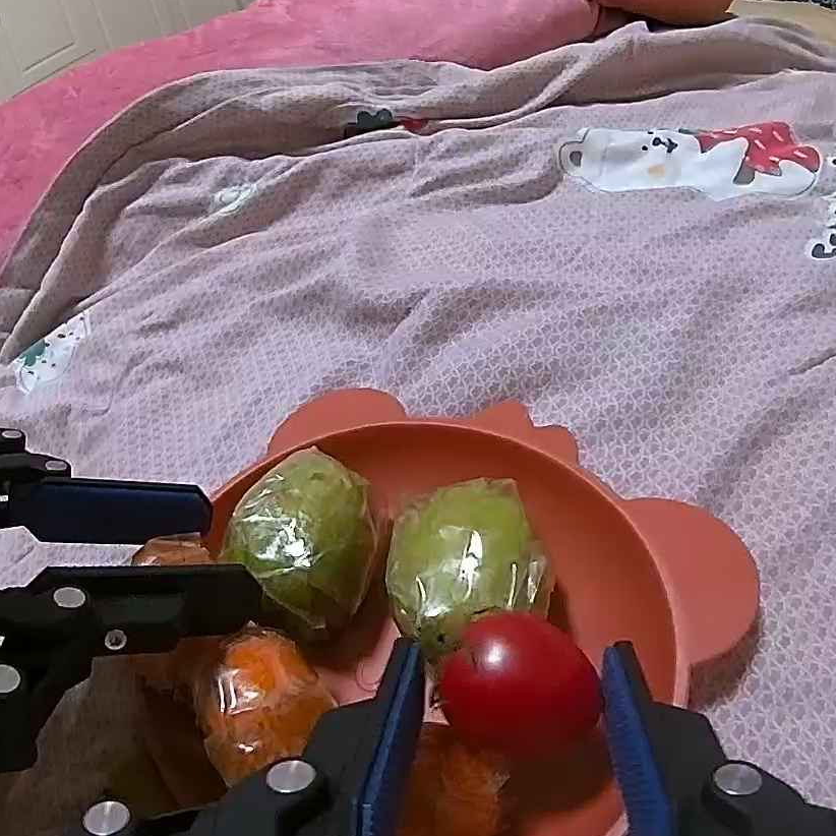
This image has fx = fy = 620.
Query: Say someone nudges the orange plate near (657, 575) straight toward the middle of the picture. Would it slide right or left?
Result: Left
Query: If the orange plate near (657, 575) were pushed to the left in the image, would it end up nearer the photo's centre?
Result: Yes
